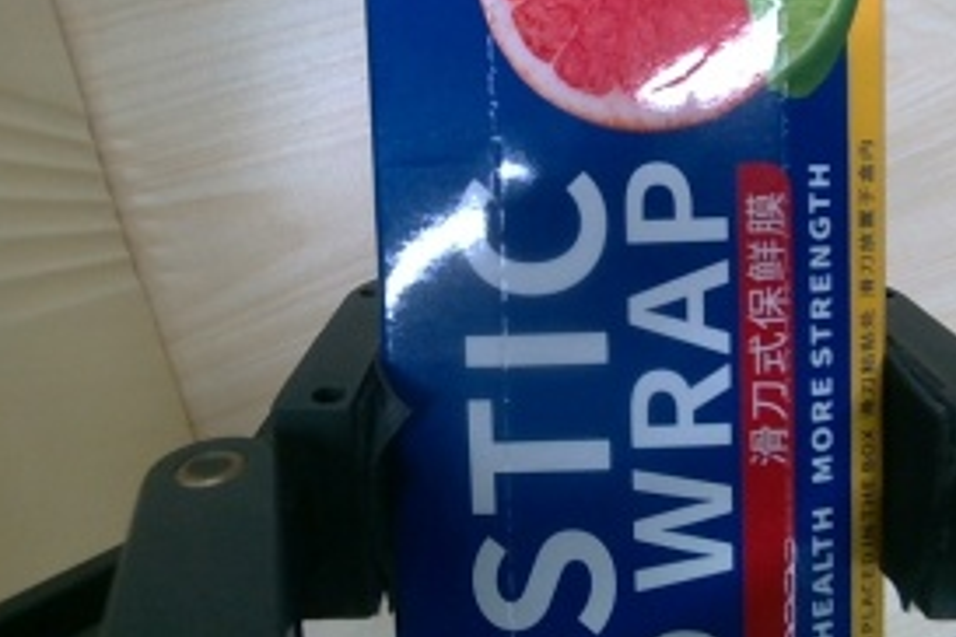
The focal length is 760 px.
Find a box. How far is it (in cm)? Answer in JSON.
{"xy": [628, 8], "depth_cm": 7.6}
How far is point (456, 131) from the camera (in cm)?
7.7
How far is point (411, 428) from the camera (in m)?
0.079
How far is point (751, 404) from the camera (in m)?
0.079
